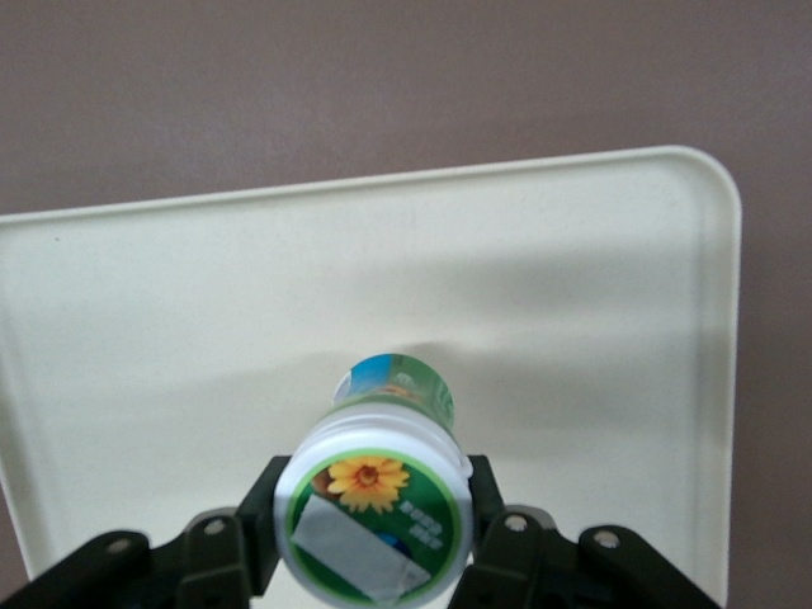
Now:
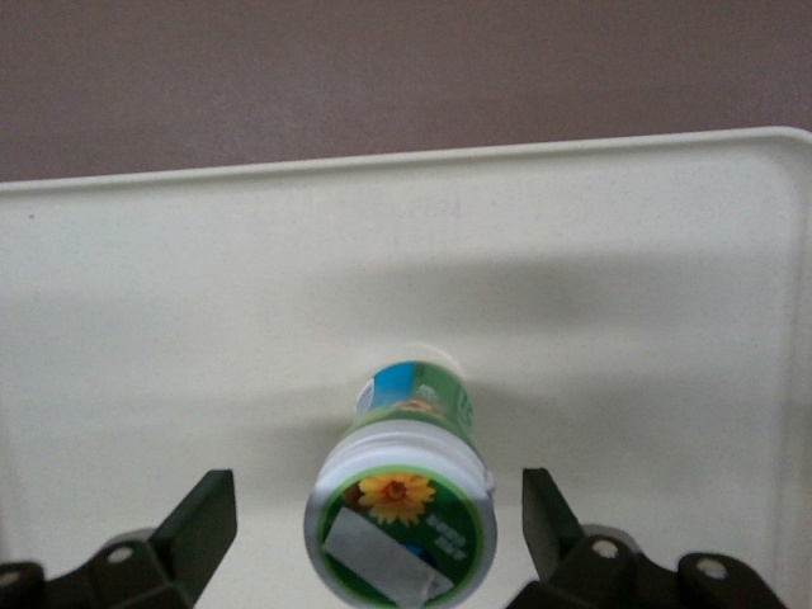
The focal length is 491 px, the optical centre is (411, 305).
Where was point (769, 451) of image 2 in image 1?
[686, 414]
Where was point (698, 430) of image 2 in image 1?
[626, 400]
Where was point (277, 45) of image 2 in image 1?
[257, 88]
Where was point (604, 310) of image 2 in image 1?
[541, 301]
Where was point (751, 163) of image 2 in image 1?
[656, 174]
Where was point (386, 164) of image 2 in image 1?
[352, 185]
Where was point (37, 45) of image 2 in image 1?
[57, 94]
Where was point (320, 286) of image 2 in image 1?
[302, 288]
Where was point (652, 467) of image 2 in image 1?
[589, 432]
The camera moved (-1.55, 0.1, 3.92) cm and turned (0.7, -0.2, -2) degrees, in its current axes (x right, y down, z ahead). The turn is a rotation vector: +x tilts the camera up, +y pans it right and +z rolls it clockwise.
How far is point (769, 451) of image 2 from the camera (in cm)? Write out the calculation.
In image 1: (686, 414)
Lens distortion: small
Without the rotation = (686, 414) rotated by (-0.7, 0.2, 2) degrees = (685, 430)
Parallax in x = 685 - 769 = -84 px
Pixels from centre = 685 - 411 = 274 px
Depth = (focal length * move right - pixels from centre * move ahead) / parallax = (491 * (-1.55) - 274 * 3.92) / (-84) = (-761.05 - 1074.08) / (-84) = -1835.13 / (-84) = 21.8 cm
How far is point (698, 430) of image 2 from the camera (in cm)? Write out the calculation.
In image 1: (626, 400)
Lens distortion: small
Without the rotation = (626, 400) rotated by (-0.7, 0.2, 2) degrees = (625, 414)
Parallax in x = 625 - 698 = -73 px
Pixels from centre = 625 - 411 = 214 px
Depth = (focal length * move right - pixels from centre * move ahead) / parallax = (491 * (-1.55) - 214 * 3.92) / (-73) = (-761.05 - 838.88) / (-73) = -1599.93 / (-73) = 21.9 cm
